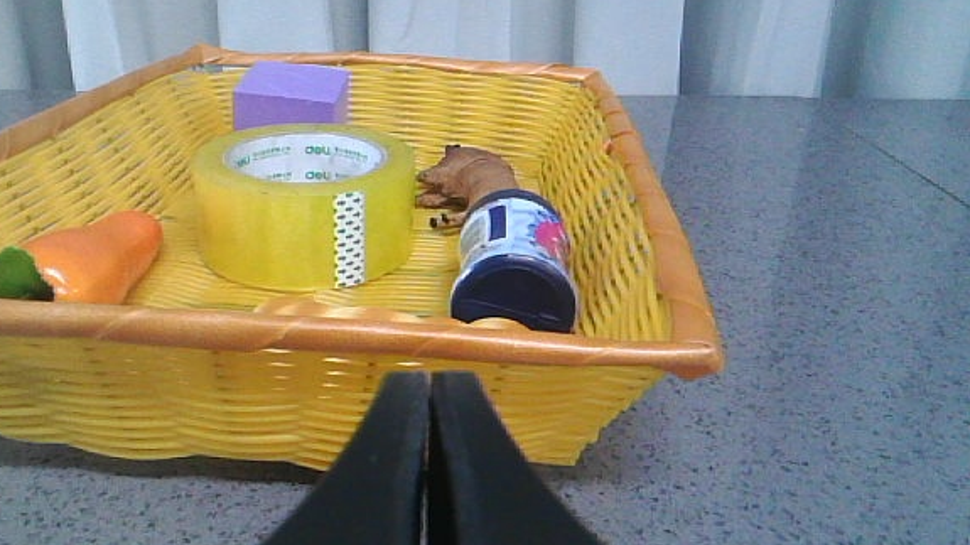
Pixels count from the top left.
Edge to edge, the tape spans 101 mm.
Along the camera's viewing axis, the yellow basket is 232 mm out.
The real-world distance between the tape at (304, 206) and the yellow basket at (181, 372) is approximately 145 mm.
